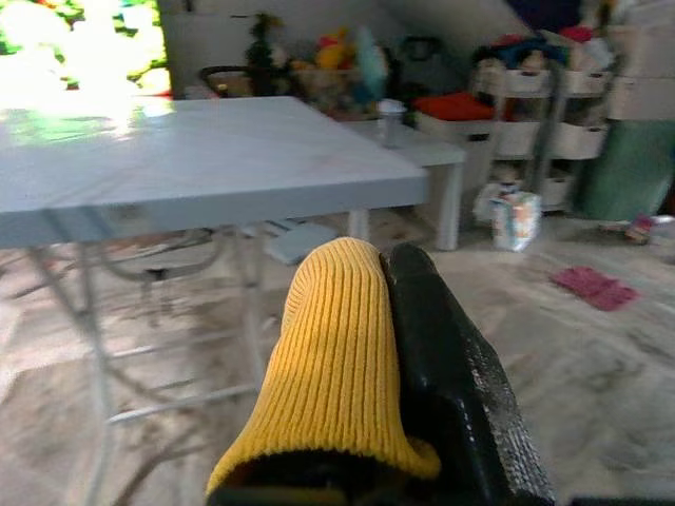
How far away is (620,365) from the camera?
124.8cm

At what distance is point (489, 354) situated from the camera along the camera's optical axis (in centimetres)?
7.0

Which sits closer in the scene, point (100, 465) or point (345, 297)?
point (345, 297)

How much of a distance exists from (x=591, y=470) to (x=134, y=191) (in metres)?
1.066

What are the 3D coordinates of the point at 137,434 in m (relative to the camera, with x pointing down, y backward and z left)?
(0.442, -1.015, 0.477)

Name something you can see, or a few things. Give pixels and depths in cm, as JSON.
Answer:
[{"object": "yellow knit", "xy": [331, 349], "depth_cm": 6.3}]

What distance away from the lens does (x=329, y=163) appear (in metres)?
0.607

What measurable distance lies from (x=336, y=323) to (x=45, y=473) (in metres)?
1.156

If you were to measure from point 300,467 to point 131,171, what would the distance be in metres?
0.571

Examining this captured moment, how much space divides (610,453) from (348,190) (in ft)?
3.042

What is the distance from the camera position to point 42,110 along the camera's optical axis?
3.302 feet

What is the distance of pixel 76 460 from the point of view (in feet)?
3.098

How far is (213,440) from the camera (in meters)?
1.004

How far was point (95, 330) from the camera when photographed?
879 mm

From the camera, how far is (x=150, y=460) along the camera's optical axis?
959 millimetres

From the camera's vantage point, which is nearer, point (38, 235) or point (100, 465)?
point (38, 235)

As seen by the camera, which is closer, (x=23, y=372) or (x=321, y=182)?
(x=321, y=182)

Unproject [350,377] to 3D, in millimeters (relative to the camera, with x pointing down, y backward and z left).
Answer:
(19, -62, -2)
